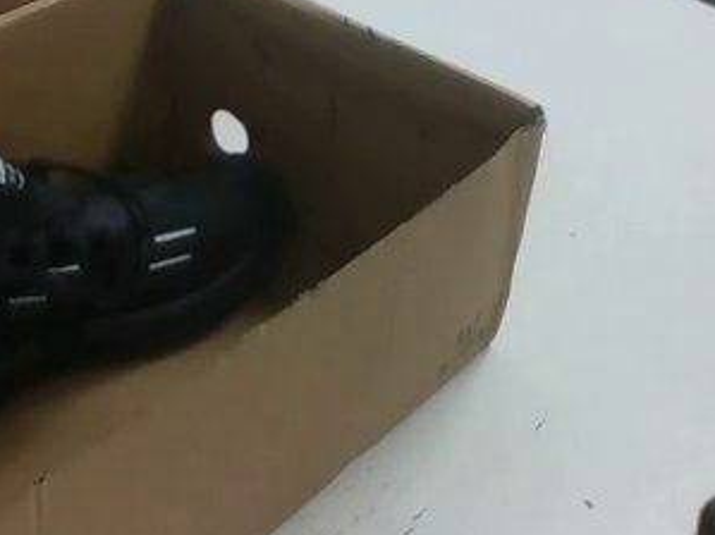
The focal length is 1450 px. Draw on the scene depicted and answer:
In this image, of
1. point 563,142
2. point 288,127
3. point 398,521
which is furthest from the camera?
point 563,142

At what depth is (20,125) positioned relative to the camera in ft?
2.174

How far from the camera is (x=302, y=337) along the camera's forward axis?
515mm

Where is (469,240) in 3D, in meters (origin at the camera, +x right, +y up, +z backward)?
(0.046, 0.011, -0.598)

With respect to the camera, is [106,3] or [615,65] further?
[615,65]

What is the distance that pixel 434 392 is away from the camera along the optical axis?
653 millimetres

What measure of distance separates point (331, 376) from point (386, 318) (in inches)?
1.35

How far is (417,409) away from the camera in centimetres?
64.6

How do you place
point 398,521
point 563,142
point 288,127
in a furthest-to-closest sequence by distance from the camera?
point 563,142, point 288,127, point 398,521

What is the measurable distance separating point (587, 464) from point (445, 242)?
0.124 meters

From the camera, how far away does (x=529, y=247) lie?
74.8 centimetres

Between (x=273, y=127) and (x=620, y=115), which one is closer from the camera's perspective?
(x=273, y=127)

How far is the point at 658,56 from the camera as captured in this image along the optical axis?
91.5 centimetres

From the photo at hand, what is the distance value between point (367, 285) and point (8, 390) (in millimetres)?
163

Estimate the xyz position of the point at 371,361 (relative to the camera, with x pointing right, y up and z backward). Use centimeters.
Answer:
(0.6, -3.8, -57.8)

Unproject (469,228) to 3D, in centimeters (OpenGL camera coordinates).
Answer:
(4.5, 1.6, -59.2)

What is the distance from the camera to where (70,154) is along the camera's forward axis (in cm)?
69.9

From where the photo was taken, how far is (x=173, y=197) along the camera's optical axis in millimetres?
642

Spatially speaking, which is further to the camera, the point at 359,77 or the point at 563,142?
the point at 563,142

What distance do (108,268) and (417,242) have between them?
133mm

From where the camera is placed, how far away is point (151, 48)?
2.341ft

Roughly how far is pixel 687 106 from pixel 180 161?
30.9 centimetres

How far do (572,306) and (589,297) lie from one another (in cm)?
1.2
